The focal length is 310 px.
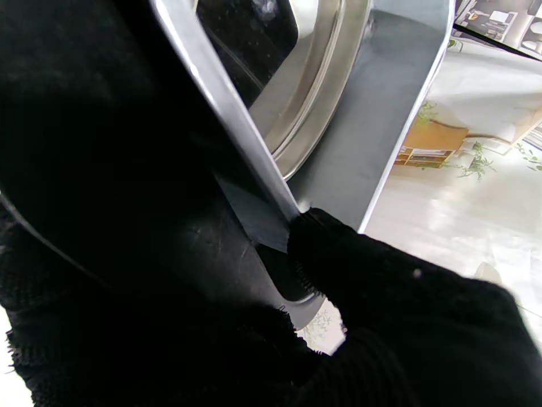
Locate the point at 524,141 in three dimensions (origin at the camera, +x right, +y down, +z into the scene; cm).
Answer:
(85.3, -21.0, 103.4)

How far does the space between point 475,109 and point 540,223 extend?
49.5 centimetres

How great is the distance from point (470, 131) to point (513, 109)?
184mm

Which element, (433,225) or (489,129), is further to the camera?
(489,129)

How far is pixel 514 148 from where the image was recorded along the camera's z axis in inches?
40.59

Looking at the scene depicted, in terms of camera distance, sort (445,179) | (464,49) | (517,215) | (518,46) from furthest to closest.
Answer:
(518,46) > (464,49) > (445,179) > (517,215)

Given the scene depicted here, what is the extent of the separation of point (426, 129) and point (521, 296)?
637 millimetres

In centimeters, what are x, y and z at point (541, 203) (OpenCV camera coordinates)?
(78.2, -0.1, 88.8)

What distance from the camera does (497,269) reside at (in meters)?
0.775

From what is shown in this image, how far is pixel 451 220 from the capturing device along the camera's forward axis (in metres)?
0.885

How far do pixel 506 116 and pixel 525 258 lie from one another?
1.878 feet

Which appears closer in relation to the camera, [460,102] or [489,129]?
[489,129]

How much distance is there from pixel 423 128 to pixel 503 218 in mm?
440

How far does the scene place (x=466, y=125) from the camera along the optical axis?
110.3cm

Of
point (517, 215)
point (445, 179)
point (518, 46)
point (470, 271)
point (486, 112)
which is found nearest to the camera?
point (470, 271)

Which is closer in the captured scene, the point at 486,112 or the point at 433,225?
the point at 433,225

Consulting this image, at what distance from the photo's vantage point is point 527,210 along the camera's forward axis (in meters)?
0.877

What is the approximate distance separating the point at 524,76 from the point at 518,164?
41.1 centimetres

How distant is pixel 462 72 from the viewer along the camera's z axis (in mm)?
1215

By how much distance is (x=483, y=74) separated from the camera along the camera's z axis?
1.196m

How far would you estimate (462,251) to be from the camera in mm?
819

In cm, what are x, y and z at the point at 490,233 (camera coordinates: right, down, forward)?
(60.0, 8.1, 84.2)

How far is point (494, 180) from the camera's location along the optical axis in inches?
37.72
